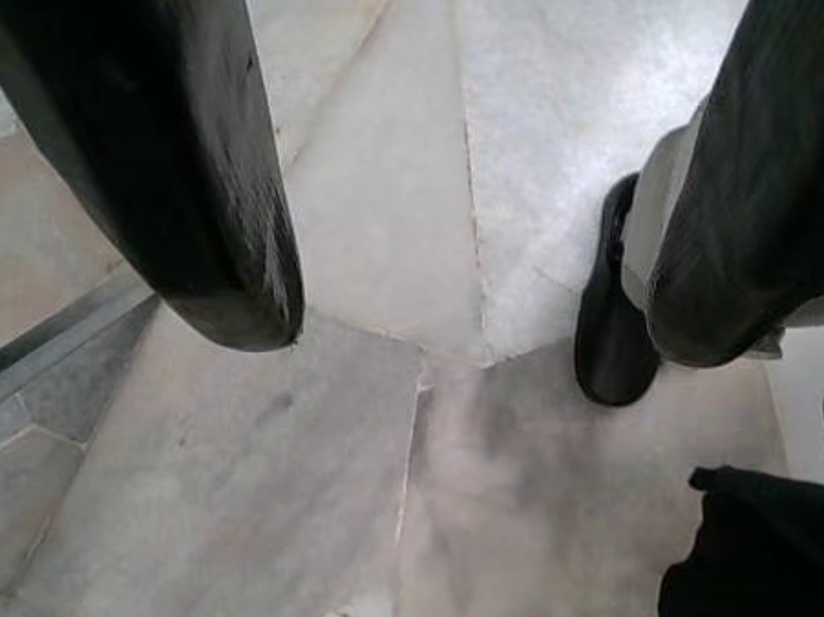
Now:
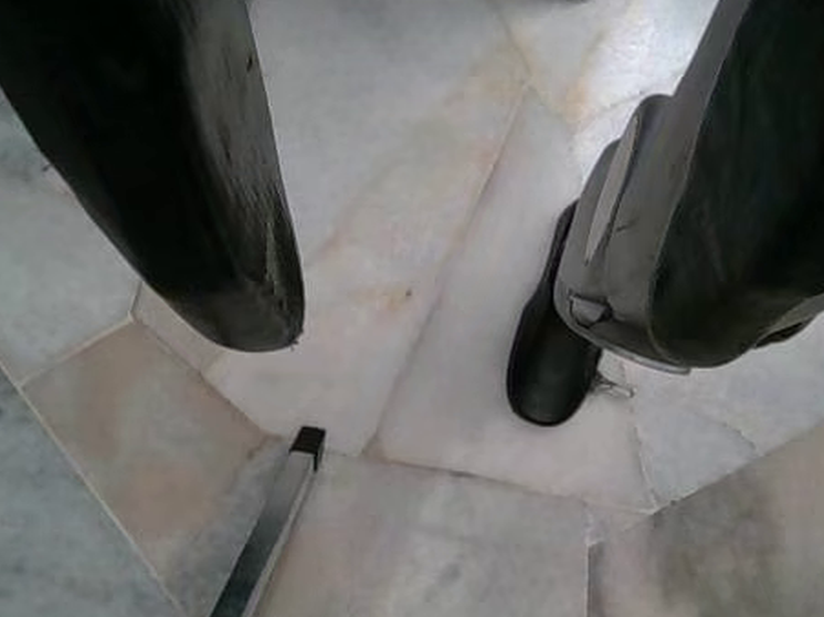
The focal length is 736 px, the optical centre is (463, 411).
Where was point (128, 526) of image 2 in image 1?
out of view
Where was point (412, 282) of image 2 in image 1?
[281, 120]
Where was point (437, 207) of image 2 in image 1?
[314, 52]
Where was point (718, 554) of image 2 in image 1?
[546, 414]
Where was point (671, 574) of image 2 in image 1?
[497, 428]
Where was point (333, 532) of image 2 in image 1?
[177, 349]
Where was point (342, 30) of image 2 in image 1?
out of view
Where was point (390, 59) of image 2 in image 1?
out of view
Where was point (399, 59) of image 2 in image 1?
out of view
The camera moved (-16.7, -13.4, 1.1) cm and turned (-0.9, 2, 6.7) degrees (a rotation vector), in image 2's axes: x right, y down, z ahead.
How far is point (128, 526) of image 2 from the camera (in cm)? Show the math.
In image 1: out of view, so can't triangulate
Estimated depth ≈ 61.6 cm
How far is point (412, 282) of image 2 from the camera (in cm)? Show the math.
In image 1: (281, 120)
Lens distortion: small
Without the rotation = (281, 120) rotated by (0.9, -2, -6.7) degrees = (218, 129)
Shift in x = 218 - 412 = -194 px
Pixels from centre = 218 - 463 = -245 px
Depth = (focal length * move right - pixels from centre * move ahead) / shift = (736 * (-16.7) - (-245) * 1.1) / (-194) = (-12291.2 - (-269.5)) / (-194) = -12021.7 / (-194) = 62.0 cm
